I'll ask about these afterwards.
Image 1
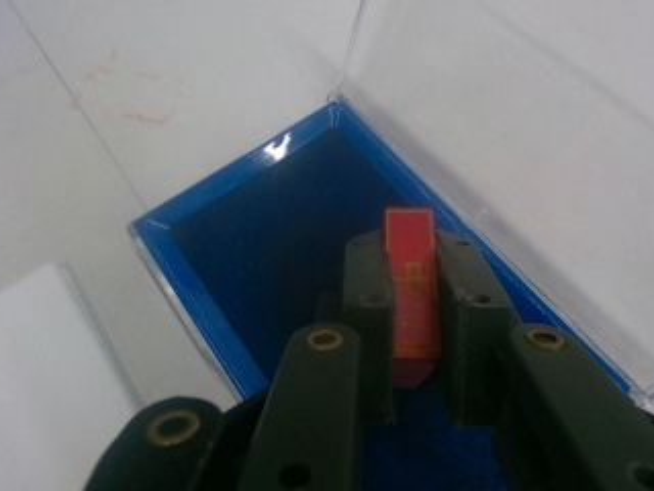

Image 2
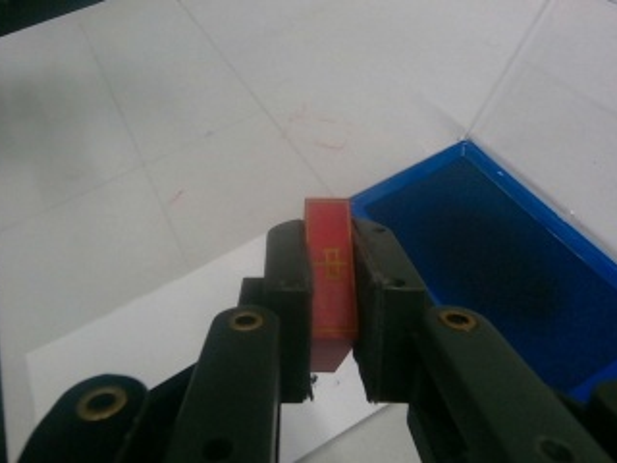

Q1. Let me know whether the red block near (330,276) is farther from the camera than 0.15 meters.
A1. No.

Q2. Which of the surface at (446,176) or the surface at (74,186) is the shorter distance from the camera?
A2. surface at (446,176)

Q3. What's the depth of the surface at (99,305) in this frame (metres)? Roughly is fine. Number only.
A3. 0.22

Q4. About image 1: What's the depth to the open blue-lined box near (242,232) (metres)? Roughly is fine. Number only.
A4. 0.14

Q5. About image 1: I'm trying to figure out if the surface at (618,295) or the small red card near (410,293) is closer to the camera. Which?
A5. small red card near (410,293)

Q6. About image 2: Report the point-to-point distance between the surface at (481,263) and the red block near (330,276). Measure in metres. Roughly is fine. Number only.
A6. 0.13

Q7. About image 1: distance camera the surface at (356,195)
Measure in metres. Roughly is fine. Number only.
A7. 0.14

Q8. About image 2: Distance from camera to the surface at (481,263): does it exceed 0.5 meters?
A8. No.

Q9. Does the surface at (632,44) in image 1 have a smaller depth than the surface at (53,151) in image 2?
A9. Yes.

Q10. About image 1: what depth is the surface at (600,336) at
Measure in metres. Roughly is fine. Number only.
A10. 0.13

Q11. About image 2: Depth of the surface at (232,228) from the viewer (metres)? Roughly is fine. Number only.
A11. 0.24

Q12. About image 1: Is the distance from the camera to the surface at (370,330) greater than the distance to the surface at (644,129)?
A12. No.

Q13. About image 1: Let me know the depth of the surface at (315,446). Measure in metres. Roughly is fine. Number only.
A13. 0.05

